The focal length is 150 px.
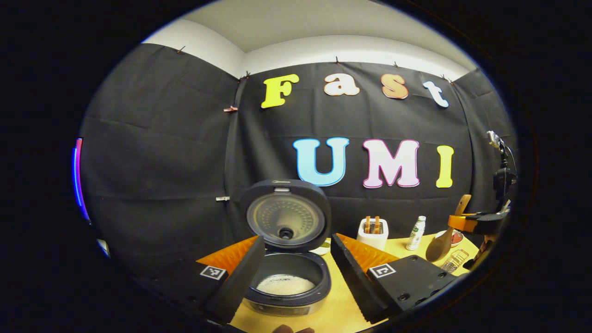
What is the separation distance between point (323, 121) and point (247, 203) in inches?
29.80

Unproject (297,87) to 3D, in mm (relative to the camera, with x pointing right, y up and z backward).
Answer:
(9, 684, -931)

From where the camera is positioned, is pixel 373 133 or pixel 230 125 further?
pixel 230 125

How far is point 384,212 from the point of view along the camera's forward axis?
2.388ft

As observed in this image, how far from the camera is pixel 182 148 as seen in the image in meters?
0.677

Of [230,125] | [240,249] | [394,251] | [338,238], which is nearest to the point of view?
[240,249]

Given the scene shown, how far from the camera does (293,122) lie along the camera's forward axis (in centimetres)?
93.2

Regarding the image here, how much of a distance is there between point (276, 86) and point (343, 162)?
2.668 ft

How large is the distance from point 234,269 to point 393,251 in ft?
2.590

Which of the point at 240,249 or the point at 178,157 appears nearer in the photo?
the point at 240,249

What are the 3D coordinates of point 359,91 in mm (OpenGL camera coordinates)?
(425, 592, -802)

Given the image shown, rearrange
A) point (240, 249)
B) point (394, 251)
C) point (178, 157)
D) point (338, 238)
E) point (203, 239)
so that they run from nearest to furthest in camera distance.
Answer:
1. point (240, 249)
2. point (338, 238)
3. point (394, 251)
4. point (178, 157)
5. point (203, 239)

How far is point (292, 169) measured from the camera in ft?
3.044

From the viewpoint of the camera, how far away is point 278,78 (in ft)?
3.181

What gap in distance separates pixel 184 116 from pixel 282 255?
3.177ft

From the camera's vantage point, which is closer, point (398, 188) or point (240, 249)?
point (240, 249)

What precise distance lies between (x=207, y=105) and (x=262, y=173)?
2.262 ft

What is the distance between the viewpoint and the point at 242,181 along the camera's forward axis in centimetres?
100.6

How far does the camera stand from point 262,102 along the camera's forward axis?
994mm

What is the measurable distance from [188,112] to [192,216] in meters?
0.733

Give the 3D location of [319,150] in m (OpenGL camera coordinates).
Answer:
(0.143, 0.133, -0.884)

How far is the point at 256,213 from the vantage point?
0.369 m

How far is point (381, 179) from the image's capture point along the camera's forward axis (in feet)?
2.460
